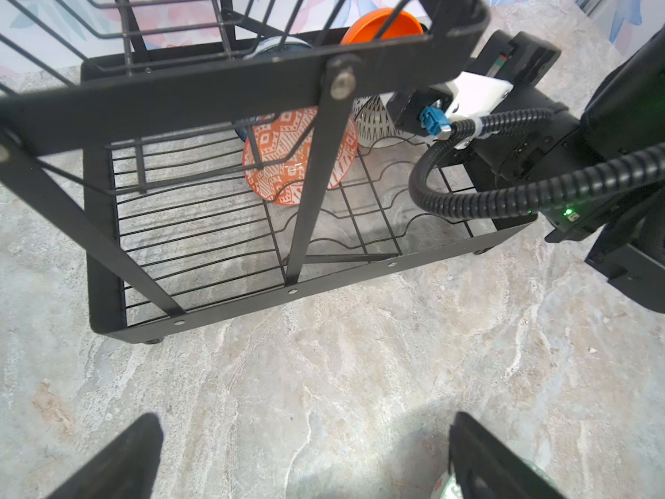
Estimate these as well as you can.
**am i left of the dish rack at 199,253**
No

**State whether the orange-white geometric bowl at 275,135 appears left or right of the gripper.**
Left

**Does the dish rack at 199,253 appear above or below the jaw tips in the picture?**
Above

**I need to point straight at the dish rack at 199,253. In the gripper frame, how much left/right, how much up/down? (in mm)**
Left: 110 millimetres and down: 51 millimetres

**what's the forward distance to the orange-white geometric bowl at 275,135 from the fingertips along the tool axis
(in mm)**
276 millimetres

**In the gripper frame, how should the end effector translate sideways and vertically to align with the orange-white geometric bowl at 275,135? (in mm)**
Left: 28 millimetres and up: 54 millimetres

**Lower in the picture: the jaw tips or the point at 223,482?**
The point at 223,482

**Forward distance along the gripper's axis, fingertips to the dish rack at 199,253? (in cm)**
22.5 centimetres

